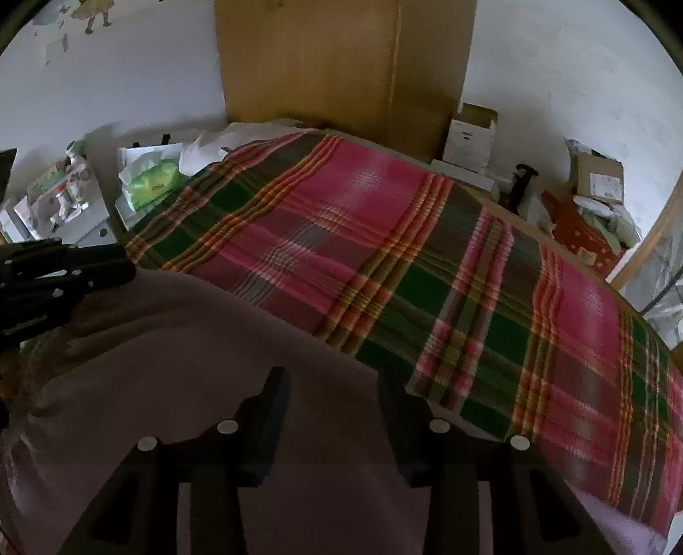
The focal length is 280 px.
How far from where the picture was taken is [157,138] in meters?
0.838

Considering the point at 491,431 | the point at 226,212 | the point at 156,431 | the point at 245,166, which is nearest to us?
the point at 156,431

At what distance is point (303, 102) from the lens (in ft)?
2.381

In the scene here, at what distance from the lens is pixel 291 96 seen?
0.737 metres

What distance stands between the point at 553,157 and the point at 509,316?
101.0 centimetres

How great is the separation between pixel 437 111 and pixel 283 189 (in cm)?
82.6

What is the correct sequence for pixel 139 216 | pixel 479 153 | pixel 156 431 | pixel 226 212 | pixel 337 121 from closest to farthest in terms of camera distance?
pixel 156 431 < pixel 226 212 < pixel 139 216 < pixel 337 121 < pixel 479 153

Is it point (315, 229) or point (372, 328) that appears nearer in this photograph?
point (372, 328)

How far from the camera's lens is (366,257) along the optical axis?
0.214 m

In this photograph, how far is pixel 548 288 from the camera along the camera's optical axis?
0.658 feet

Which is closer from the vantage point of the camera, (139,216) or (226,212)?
(226,212)

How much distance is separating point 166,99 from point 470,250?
1.198 meters

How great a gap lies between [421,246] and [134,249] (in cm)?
26.8

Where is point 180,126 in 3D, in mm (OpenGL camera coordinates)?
(-668, 655, -901)

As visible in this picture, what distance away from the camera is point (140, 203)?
0.462 m

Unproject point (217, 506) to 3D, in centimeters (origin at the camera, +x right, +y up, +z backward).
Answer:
(-2.7, -4.9, -4.0)

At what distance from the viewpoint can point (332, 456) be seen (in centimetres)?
10.8

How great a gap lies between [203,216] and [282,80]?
2.443ft

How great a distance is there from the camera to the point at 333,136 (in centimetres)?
32.2

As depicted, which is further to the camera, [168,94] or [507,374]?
[168,94]

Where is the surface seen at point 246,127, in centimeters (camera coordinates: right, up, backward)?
(-22.4, 36.7, -57.3)

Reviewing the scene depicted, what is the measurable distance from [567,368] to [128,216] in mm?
733

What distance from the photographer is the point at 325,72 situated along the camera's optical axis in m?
0.610
